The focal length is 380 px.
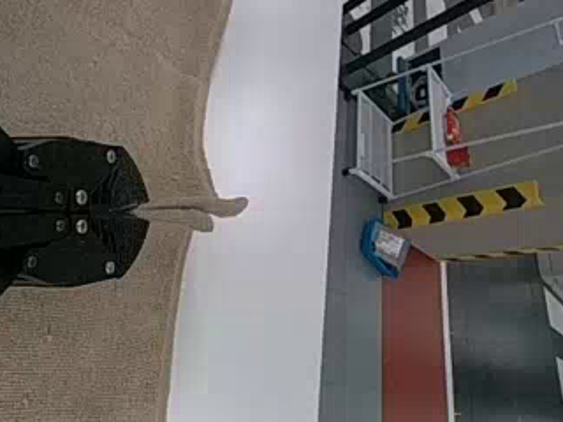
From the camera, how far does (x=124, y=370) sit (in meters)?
0.252

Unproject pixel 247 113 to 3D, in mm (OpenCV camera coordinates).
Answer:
(-37, -104, 404)

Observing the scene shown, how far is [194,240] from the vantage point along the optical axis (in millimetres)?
323

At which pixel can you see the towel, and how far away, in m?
(73, 350), 0.233 m

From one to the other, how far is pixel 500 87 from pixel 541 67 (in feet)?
0.642

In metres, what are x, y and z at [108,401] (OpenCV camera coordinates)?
(-0.111, 0.123, 0.243)

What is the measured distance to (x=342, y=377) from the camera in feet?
5.668

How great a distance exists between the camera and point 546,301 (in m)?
5.264

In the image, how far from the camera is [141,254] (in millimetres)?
273

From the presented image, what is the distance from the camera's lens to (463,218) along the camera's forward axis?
6.794 ft

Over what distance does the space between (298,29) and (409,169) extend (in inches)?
74.46

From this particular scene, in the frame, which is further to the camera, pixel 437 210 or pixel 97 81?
pixel 437 210

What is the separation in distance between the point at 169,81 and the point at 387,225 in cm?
212.7

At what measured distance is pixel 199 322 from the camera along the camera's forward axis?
1.025ft

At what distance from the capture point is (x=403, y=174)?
2.270 m

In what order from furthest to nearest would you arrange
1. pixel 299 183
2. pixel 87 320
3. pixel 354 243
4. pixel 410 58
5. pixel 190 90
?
pixel 410 58
pixel 354 243
pixel 299 183
pixel 190 90
pixel 87 320

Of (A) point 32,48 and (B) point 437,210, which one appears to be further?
(B) point 437,210

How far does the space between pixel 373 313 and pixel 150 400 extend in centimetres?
190.3
